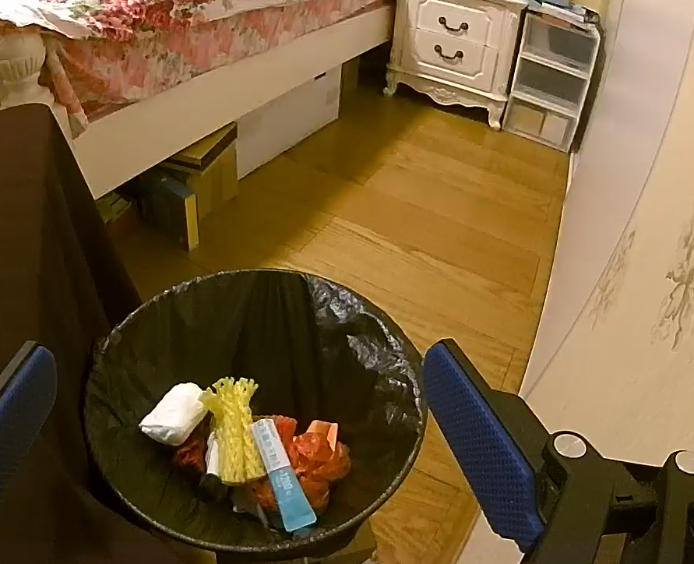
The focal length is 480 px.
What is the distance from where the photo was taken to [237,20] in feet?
3.18

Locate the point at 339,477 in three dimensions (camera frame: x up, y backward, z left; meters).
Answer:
(-0.154, -0.358, 0.000)

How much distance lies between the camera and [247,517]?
0.34 meters

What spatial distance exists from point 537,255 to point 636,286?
34.36 inches

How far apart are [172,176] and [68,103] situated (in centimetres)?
43.4

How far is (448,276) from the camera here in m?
1.18

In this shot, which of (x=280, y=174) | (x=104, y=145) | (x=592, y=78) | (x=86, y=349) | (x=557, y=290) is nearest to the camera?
(x=86, y=349)

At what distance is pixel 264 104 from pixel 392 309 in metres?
0.67

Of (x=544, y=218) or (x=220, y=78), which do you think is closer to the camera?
(x=220, y=78)

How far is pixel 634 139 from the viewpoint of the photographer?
0.67 meters

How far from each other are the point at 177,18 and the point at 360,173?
807 millimetres

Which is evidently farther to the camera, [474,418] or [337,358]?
[337,358]

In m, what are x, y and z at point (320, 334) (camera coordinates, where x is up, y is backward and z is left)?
(-0.047, -0.434, 0.023)

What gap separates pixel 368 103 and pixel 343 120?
213 mm

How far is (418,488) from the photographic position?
78.5 cm

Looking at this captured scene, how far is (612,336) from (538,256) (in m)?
0.86

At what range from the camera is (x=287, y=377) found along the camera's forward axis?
17.52 inches

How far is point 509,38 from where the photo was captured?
1.61m

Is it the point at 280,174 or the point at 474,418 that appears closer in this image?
the point at 474,418

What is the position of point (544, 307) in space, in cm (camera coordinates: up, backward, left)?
(-7.2, -109.5, -48.2)

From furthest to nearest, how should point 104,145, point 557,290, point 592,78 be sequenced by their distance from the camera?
1. point 592,78
2. point 557,290
3. point 104,145

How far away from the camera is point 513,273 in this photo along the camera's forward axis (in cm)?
121.9

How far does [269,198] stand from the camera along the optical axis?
132.2cm
